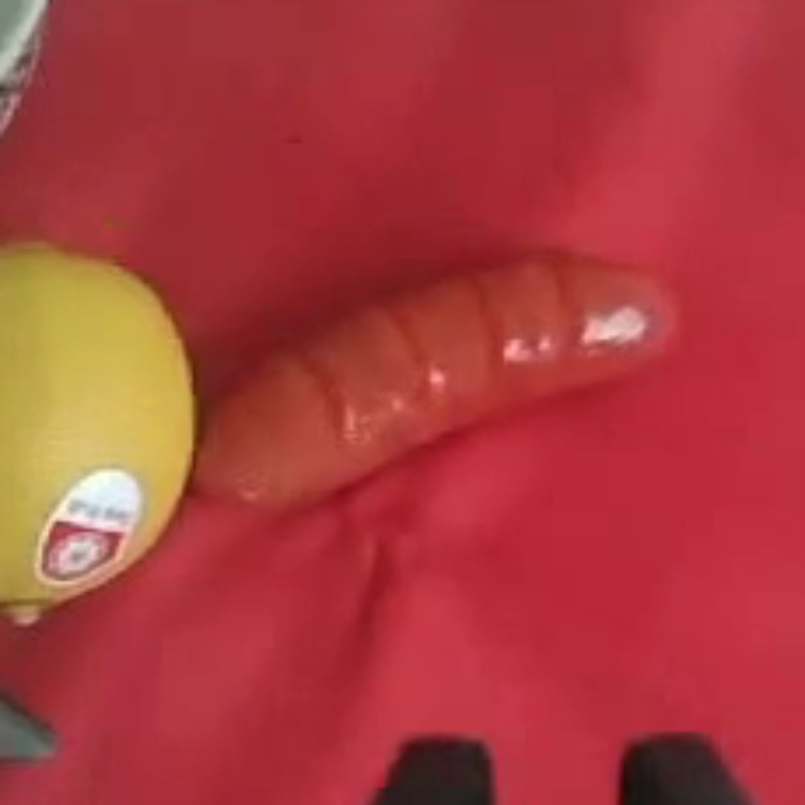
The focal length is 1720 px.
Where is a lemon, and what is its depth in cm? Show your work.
Location: (29, 397)
Edge pixels: (26, 246), (26, 617)
Apparent span = 617 − 246 = 371 px
Real span ≈ 6.4 cm
Depth = focal length × real span / apparent span = 1720 × 6.4 / 371 = 29.7 cm
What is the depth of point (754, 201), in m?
0.347
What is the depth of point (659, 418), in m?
0.334
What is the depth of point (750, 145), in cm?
35.0
